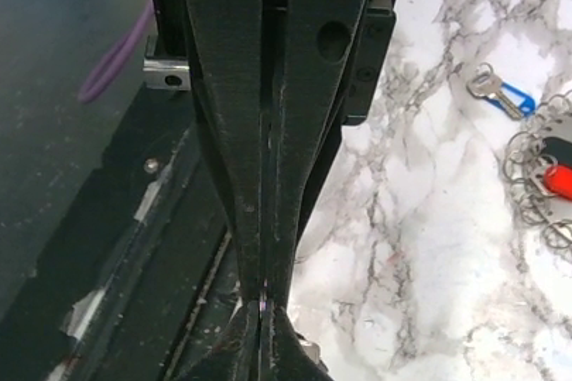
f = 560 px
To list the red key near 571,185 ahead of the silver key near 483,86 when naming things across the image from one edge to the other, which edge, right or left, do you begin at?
right
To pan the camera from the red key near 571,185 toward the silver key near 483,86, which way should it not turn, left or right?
right
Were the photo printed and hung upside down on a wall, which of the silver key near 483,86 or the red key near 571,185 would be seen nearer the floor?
the silver key
